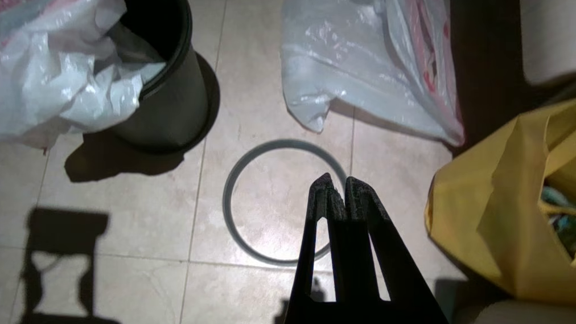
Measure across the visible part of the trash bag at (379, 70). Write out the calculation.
Physical span ≈ 33.7 cm
Edges: (282, 70), (453, 70)
Span in pixels = 453 - 282 = 171 px
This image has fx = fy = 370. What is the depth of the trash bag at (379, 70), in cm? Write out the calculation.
Depth = focal length · physical span / span in pixels = 370 · 33.7 / 171 = 72.9 cm
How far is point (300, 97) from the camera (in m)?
0.70
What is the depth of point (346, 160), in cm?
74.0
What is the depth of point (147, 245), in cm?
68.4
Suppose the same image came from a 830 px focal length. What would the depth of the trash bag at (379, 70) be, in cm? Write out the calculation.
Depth = focal length · physical span / span in pixels = 830 · 33.7 / 171 = 163.6 cm
